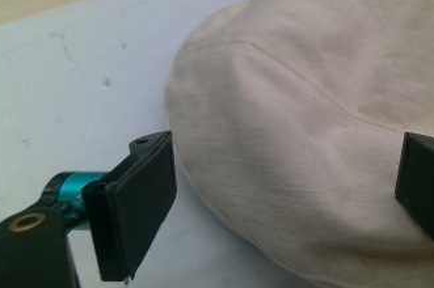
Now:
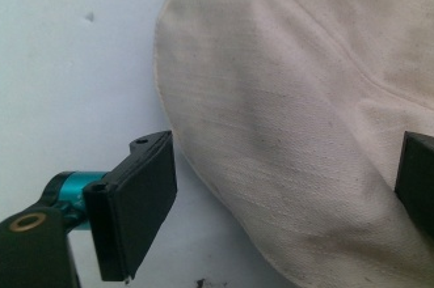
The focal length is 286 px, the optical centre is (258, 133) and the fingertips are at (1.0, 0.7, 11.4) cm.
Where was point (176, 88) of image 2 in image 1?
[186, 137]
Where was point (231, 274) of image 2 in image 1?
out of view
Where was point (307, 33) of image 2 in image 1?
[281, 78]
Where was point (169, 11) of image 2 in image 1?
[174, 77]
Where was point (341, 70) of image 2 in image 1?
[316, 105]
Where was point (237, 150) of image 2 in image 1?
[239, 179]
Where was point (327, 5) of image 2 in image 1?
[297, 56]
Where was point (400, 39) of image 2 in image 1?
[367, 77]
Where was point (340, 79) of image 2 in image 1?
[316, 113]
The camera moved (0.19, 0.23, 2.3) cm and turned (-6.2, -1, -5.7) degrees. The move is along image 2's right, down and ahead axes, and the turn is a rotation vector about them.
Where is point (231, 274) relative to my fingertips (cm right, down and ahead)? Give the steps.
In image 1: out of view, so can't triangulate
Depth by eye ≈ 11.9 cm
Right of the camera = (x − centre x) × depth ÷ focal length = (231 − 258) × 11.9 ÷ 286 = -1.1 cm
Down from the camera = (y − centre y) × depth ÷ focal length = (274 − 133) × 11.9 ÷ 286 = 5.9 cm
From the fingertips = (right, down, depth) − fingertips = (-1.1, 5.9, 11.9) − (1.0, 0.7, 11.4) = (-2.1, 5.2, 0.5) cm
Between the fingers? no
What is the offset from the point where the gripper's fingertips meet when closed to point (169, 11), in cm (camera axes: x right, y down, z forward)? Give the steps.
In image 1: (174, 77)
Lens distortion: small
Without the rotation = (174, 77) rotated by (6.2, 1, 5.7) degrees = (185, 36)
Parallax in y = 36 − 11 = 25 px
Pixels from centre = 36 − 133 = -97 px
Depth = (focal length × move down − pixels from centre × move ahead) ÷ parallax = (286 × 0.23 − (-97) × 2.3) ÷ 25 = (65.78 − (-223.1)) ÷ 25 = 288.88 ÷ 25 = 11.6 cm
Right of the camera = (x − centre x) × depth ÷ focal length = (169 − 258) × 11.6 ÷ 286 = -3.6 cm
Down from the camera = (y − centre y) × depth ÷ focal length = (11 − 133) × 11.6 ÷ 286 = -4.9 cm
From the fingertips = (right, down, depth) − fingertips = (-3.6, -4.9, 11.6) − (1.0, 0.7, 11.4) = (-4.6, -5.6, 0.2) cm
Between the fingers? no
